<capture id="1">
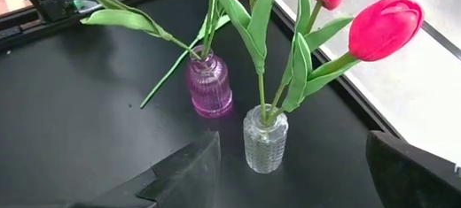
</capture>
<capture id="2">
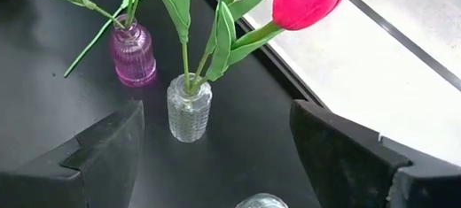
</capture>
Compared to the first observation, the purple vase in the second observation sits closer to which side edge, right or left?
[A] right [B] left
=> [B]
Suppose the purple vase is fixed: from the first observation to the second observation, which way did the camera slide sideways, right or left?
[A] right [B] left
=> [A]
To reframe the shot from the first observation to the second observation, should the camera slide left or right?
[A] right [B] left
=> [A]
